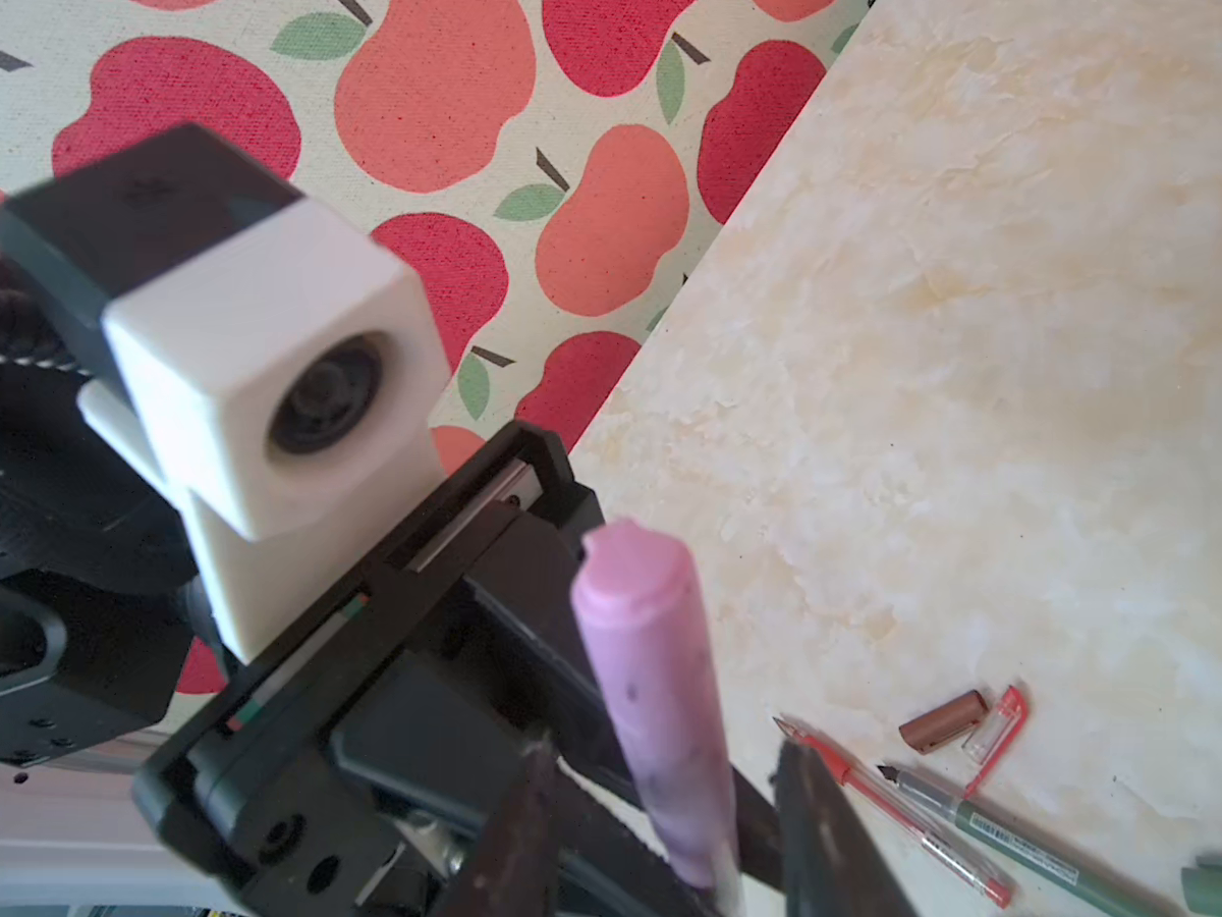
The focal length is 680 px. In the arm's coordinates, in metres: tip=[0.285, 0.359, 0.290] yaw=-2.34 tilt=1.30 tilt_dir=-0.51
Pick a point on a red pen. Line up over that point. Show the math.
Red pen: pixel (964, 865)
Going straight down, the gripper lands at: (772, 816)
Gap right in the picture: about -0.067 m (measured in the arm's xy plane; from this camera angle, the point appears right of the landing spot)
Gap up in the picture: about 0.027 m (measured in the arm's xy plane; from this camera angle, the point appears below the landing spot)
Picture right, in the arm's axes = (cos(yaw), sin(yaw)) = (cos(-2.34), sin(-2.34)) = (-0.696, -0.718)
Picture up, in the arm's axes = (-sin(yaw), cos(yaw)) = (0.718, -0.696)
Move = gap right * picture right + gap up * picture up = -0.067 * (-0.696, -0.718) + 0.027 * (0.718, -0.696) = (0.066, 0.029) m
New position = tip + move = (0.285, 0.359) + (0.066, 0.029) = (0.351, 0.388) m
Distance to move = sqrt(0.066^2 + 0.029^2) = 0.072 m
Lined up to begin with (within 0.02 m)? 0.072 >= 0.02, so no
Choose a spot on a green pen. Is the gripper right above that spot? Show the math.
Green pen: pixel (1134, 912)
Going straight down, the gripper lands at: (772, 816)
Gap right in the picture: about -0.008 m (measured in the arm's xy plane; from this camera angle, the point appears right of the landing spot)
Gap up in the picture: about 0.006 m (measured in the arm's xy plane; from this camera angle, the point appears below the landing spot)
Picture right, in the arm's axes = (cos(yaw), sin(yaw)) = (cos(-2.34), sin(-2.34)) = (-0.696, -0.718)
Picture up, in the arm's axes = (-sin(yaw), cos(yaw)) = (0.718, -0.696)
Move = gap right * picture right + gap up * picture up = -0.008 * (-0.696, -0.718) + 0.006 * (0.718, -0.696) = (0.010, 0.002) m
New position = tip + move = (0.285, 0.359) + (0.010, 0.002) = (0.295, 0.361) m
Distance to move = sqrt(0.010^2 + 0.002^2) = 0.010 m
Lined up (within 0.02 m)? 0.010 < 0.02, so yes
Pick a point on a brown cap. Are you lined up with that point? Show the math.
Brown cap: pixel (924, 734)
Going straight down, the gripper lands at: (772, 816)
Gap right in the picture: about -0.070 m (measured in the arm's xy plane; from this camera angle, the point appears right of the landing spot)
Gap up in the picture: about 0.077 m
Picture right, in the arm's axes = (cos(yaw), sin(yaw)) = (cos(-2.34), sin(-2.34)) = (-0.696, -0.718)
Picture up, in the arm's axes = (-sin(yaw), cos(yaw)) = (0.718, -0.696)
Move = gap right * picture right + gap up * picture up = -0.070 * (-0.696, -0.718) + 0.077 * (0.718, -0.696) = (0.104, -0.003) m
New position = tip + move = (0.285, 0.359) + (0.104, -0.003) = (0.389, 0.356) m
Distance to move = sqrt(0.104^2 + (-0.003)^2) = 0.104 m
Lined up (within 0.02 m)? 0.104 >= 0.02, so no
